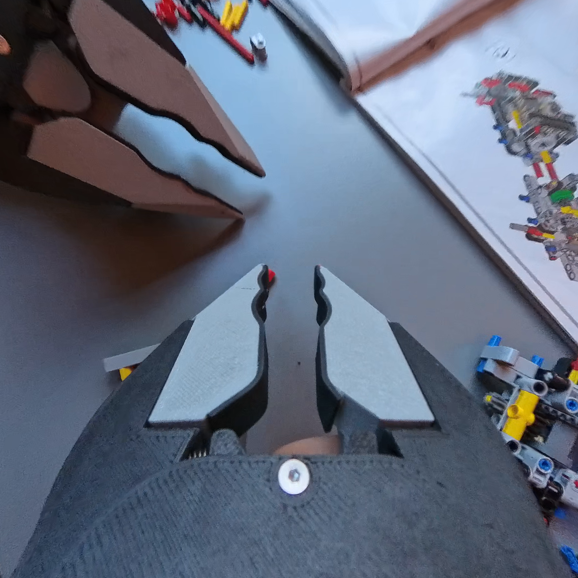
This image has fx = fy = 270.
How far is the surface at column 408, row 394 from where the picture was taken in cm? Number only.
7
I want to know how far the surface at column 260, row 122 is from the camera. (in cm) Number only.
19
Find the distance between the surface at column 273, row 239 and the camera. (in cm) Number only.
18
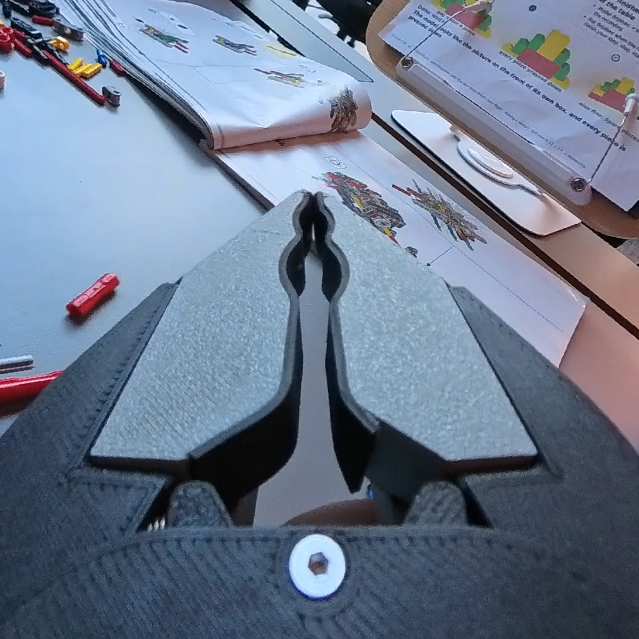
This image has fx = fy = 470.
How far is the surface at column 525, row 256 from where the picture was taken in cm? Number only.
41
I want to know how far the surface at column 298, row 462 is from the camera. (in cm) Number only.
20
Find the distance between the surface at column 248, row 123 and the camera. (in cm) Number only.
32
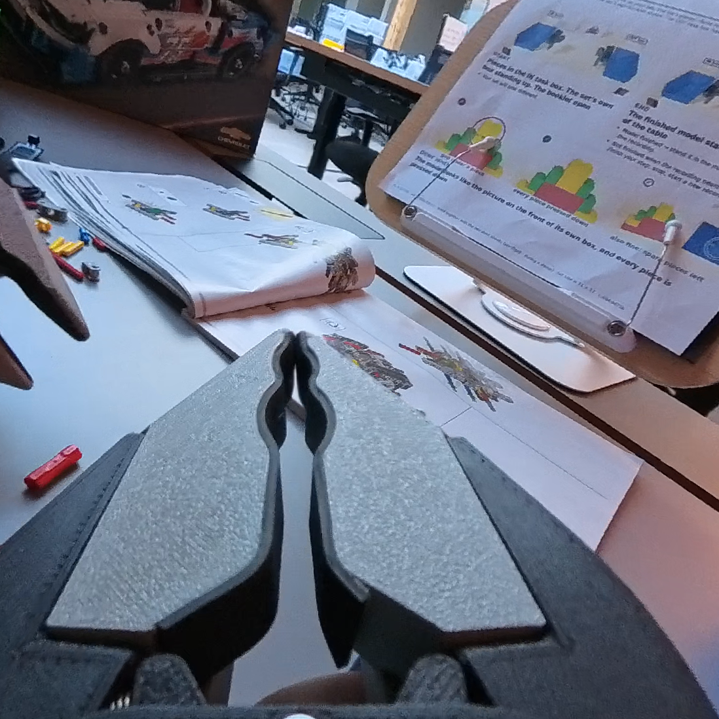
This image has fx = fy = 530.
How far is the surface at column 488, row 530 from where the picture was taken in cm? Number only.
8
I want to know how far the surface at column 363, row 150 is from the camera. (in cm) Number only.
265
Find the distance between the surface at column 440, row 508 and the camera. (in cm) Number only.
8
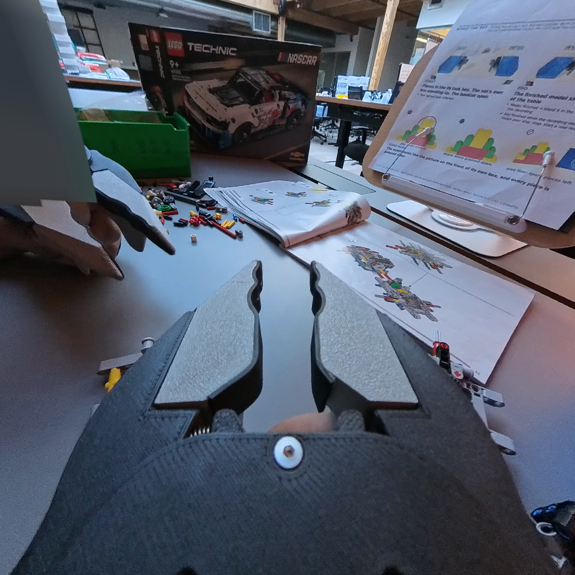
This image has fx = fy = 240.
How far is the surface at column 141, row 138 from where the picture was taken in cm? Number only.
47
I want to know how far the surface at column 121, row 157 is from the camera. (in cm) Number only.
48
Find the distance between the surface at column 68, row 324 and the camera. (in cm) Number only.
22
